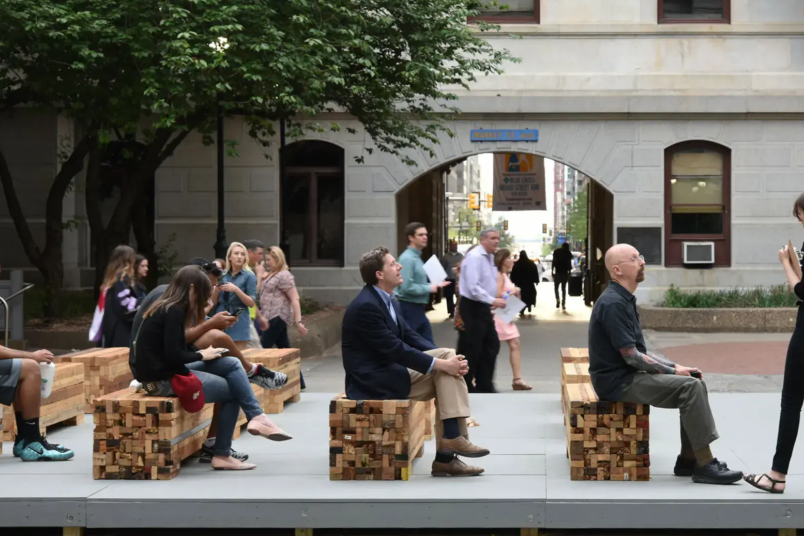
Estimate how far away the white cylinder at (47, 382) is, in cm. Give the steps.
Endpoints: (47, 362), (47, 398)
Real span ≈ 27.1 cm
Span in pixels = 398 - 362 = 36 px
Focal length ≈ 1050 px
Distance from the camera = focal length · real span / span in pixels = 1050 · 27.1 / 36 = 790.4 cm
